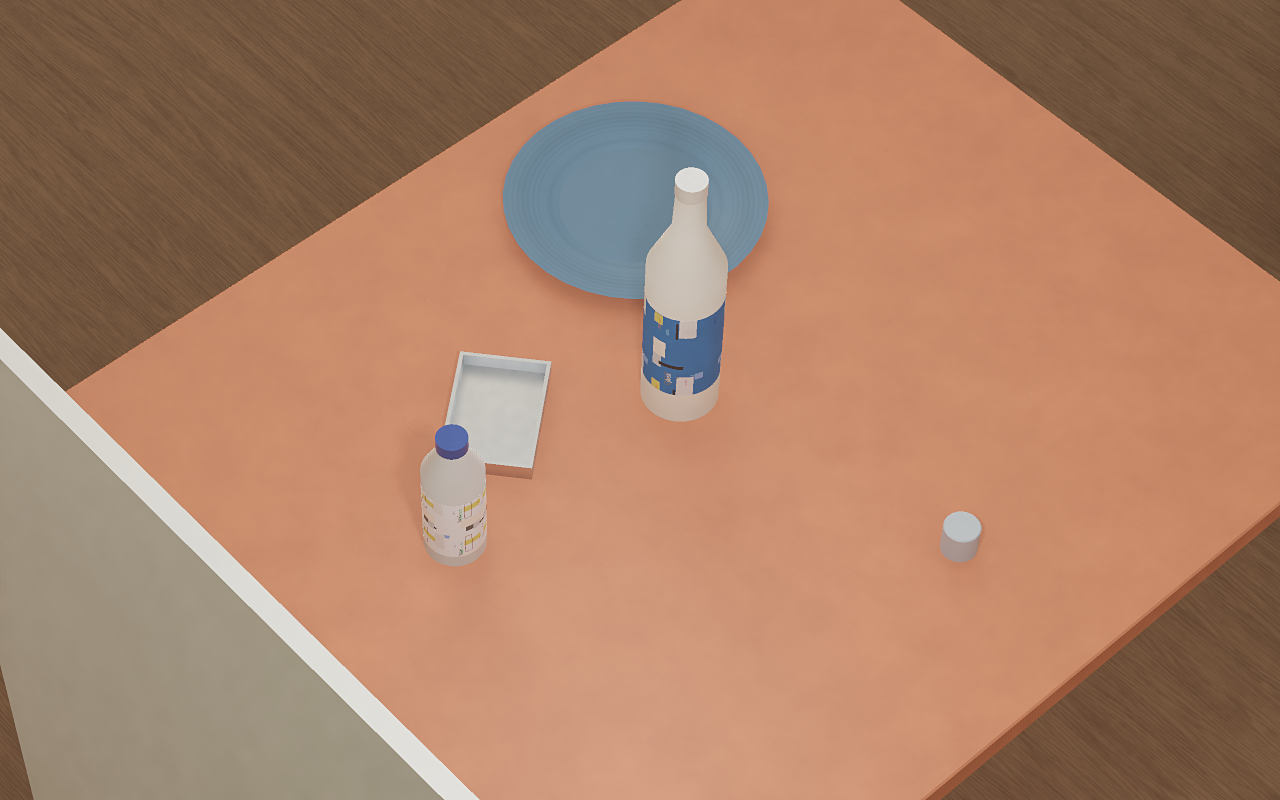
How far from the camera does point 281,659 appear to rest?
2456mm

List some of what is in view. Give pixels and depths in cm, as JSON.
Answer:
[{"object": "bottle", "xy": [453, 499], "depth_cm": 273.7}, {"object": "tray", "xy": [501, 409], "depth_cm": 293.0}]

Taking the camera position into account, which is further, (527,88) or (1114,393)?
(527,88)

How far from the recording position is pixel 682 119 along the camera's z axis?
3.16 meters

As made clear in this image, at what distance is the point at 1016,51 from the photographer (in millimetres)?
4446

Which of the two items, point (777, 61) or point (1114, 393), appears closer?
point (1114, 393)

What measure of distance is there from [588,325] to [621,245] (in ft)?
0.35

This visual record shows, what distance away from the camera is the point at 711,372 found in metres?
2.89

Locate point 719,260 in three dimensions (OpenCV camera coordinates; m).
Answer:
(0.073, -0.127, 2.789)

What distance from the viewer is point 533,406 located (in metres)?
2.93

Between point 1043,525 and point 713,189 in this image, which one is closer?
point 1043,525

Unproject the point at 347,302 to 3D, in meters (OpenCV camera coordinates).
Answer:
(-0.288, -0.096, 3.012)

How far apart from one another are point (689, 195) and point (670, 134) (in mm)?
448

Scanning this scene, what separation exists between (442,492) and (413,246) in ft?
1.33

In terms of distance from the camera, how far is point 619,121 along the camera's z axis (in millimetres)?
3158

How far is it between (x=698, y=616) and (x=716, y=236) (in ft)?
1.50

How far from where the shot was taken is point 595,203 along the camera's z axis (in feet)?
10.16

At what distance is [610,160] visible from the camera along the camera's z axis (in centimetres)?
313.4
